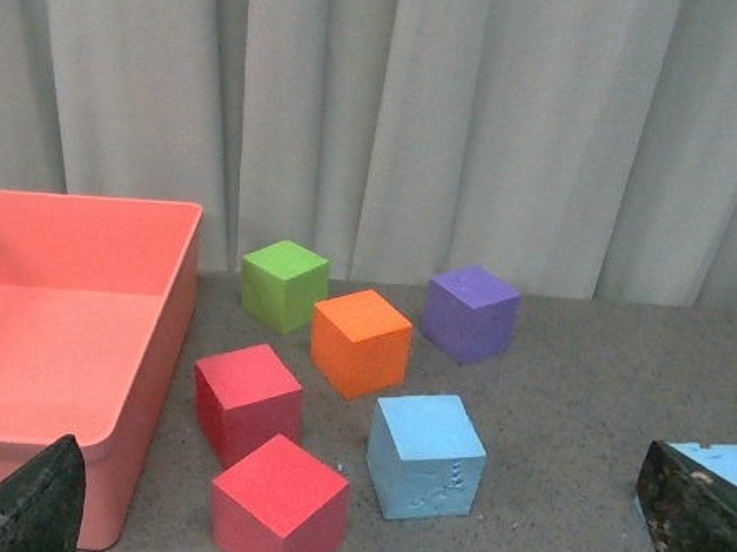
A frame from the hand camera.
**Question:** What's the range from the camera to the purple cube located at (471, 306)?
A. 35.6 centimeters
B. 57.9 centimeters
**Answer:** B. 57.9 centimeters

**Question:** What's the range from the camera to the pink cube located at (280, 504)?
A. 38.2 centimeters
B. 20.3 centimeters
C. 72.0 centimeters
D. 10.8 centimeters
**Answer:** A. 38.2 centimeters

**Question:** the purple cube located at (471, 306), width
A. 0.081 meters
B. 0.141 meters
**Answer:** A. 0.081 meters

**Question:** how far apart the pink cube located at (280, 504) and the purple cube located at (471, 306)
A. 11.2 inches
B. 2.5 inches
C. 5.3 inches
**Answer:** A. 11.2 inches

